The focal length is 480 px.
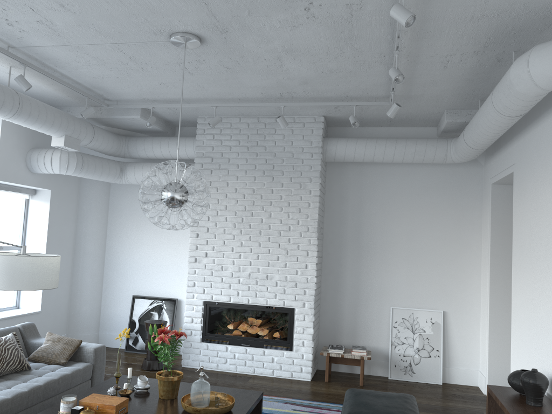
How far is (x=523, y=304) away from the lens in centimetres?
423

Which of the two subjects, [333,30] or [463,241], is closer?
[333,30]

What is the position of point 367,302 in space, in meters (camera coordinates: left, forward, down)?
(-1.19, 6.20, 1.24)

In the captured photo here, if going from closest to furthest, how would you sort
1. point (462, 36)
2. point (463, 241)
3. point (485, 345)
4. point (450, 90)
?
point (462, 36), point (450, 90), point (485, 345), point (463, 241)

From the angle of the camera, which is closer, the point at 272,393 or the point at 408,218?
the point at 272,393

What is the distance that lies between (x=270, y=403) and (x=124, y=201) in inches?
147

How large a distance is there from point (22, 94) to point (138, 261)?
115 inches

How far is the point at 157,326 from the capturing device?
5819 millimetres

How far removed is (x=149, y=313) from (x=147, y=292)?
11.7 inches

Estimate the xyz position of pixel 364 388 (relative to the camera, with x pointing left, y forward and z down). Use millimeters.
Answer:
(-1020, 5500, 2093)

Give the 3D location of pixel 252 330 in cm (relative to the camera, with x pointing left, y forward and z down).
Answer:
(29, 589, 152)

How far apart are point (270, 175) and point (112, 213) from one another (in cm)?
262

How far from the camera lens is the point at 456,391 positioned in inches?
221

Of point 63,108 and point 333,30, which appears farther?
point 63,108

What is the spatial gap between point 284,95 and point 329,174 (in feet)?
5.20

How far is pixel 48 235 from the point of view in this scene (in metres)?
6.26

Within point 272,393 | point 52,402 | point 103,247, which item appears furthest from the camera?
point 103,247

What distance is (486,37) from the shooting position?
3.56m

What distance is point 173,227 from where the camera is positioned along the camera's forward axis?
366 cm

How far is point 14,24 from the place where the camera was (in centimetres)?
376

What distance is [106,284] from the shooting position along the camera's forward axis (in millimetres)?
6979

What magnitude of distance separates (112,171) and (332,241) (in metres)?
3.08

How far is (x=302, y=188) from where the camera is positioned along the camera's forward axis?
19.4ft
